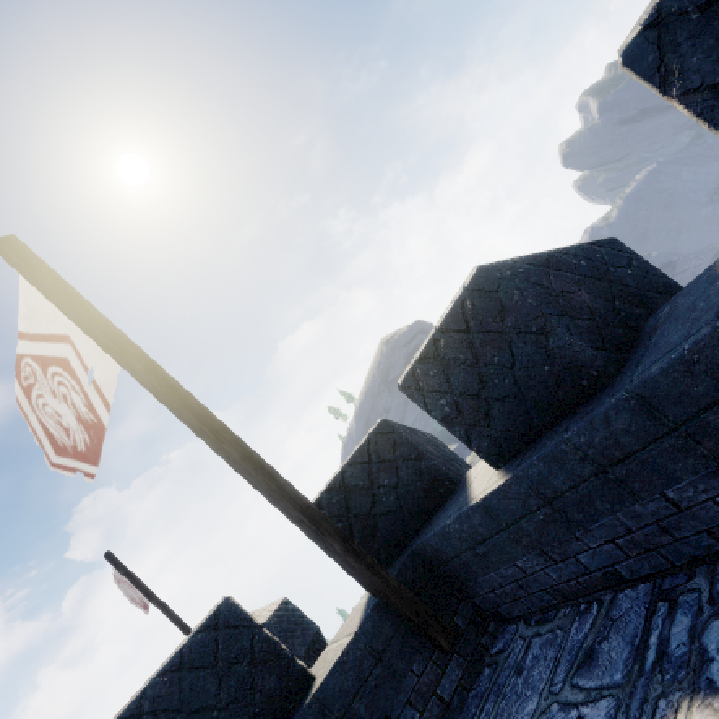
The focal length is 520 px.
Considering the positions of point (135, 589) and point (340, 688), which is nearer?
point (340, 688)

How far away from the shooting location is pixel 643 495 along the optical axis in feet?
8.86

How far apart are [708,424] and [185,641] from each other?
3.89m

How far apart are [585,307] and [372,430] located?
2.59m

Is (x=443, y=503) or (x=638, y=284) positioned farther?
(x=443, y=503)

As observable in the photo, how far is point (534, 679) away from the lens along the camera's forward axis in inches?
134

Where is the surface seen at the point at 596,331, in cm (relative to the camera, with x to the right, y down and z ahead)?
(135, -15, 287)

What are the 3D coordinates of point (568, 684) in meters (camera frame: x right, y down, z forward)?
(1.28, 1.96, 3.03)

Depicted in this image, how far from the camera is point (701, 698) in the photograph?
7.00 ft

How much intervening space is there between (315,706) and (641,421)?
3096mm

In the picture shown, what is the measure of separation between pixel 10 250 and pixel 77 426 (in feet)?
6.60

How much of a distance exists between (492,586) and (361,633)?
1.13 metres

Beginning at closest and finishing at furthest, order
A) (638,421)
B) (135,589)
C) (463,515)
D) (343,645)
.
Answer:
1. (638,421)
2. (463,515)
3. (343,645)
4. (135,589)

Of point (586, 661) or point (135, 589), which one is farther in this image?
point (135, 589)

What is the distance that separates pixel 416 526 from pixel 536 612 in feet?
4.34

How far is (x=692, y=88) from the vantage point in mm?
1873

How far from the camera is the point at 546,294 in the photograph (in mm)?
2921

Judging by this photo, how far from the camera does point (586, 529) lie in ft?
10.3

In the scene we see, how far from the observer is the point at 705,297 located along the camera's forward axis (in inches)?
94.1

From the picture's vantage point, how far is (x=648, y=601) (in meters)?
2.93

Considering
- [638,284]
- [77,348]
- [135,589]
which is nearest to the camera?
[638,284]

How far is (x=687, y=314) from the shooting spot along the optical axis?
2.45 meters

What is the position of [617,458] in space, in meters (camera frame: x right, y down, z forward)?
(1.38, 0.53, 2.67)
